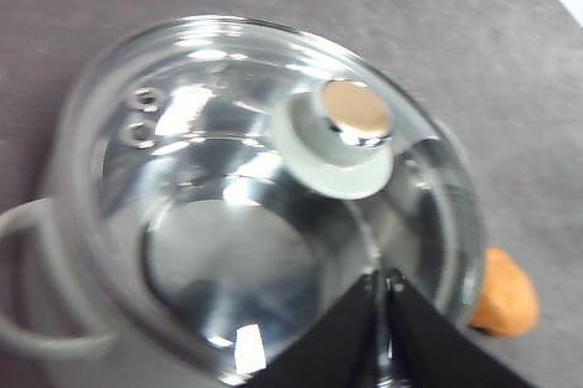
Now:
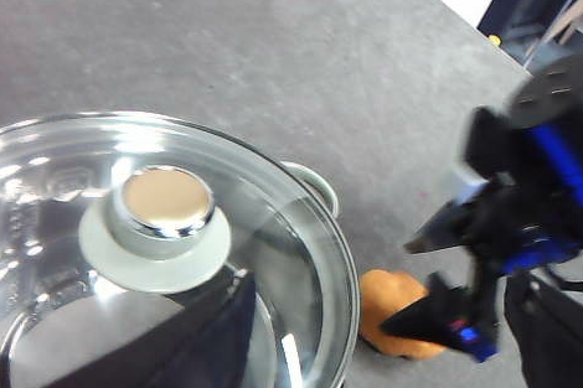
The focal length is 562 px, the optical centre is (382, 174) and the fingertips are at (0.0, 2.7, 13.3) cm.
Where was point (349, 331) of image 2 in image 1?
[469, 282]
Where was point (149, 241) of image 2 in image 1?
[331, 142]
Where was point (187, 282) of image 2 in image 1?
[346, 191]
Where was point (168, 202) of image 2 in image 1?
[356, 111]
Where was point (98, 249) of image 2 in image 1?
[282, 141]
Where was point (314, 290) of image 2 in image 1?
[430, 238]
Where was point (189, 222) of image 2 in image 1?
[369, 135]
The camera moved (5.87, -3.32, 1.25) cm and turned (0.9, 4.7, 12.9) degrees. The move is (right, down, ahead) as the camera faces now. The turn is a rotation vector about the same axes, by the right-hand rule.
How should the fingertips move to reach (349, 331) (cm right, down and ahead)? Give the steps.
Match in image 1: (469, 282)
Lens distortion: small
With the camera's turn undone = (469, 282) rotated by (-0.9, -4.7, -12.9) degrees = (445, 273)
Disparity in x = 445 - 349 = 96 px
Pixels from centre = 445 - 382 = 63 px
Depth = (focal length * move right - pixels from centre * move ahead) / disparity = (562 * 5.87 - 63 * 1.25) / 96 = (3298.94 - 78.75) / 96 = 3220.19 / 96 = 33.5 cm
Right of the camera = (x - centre x) * depth / focal length = (349 - 382) * 33.5 / 562 = -2.0 cm
Down from the camera = (y - centre y) * depth / focal length = (331 - 174) * 33.5 / 562 = 9.4 cm
Offset = (right, down, depth) - fingertips = (-2.0, 9.4, 33.5) - (0.0, 2.7, 13.3) = (-2.0, 6.7, 20.2) cm
Would the fingertips close on that exact spot? no
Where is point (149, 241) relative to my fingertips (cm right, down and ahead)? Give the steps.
Match in image 1: (331, 142)
Lens distortion: small
With the camera's turn undone = (331, 142) rotated by (-0.9, -4.7, -12.9) degrees = (280, 168)
Disparity in x = 280 - 149 = 131 px
Pixels from centre = 280 - 382 = -102 px
Depth = (focal length * move right - pixels from centre * move ahead) / disparity = (562 * 5.87 - (-102) * 1.25) / 131 = (3298.94 - (-127.5)) / 131 = 3426.44 / 131 = 26.2 cm
Right of the camera = (x - centre x) * depth / focal length = (149 - 382) * 26.2 / 562 = -10.9 cm
Down from the camera = (y - centre y) * depth / focal length = (241 - 174) * 26.2 / 562 = 3.1 cm
Offset = (right, down, depth) - fingertips = (-10.9, 3.1, 26.2) - (0.0, 2.7, 13.3) = (-10.9, 0.4, 12.9) cm
Would the fingertips close on that exact spot? no
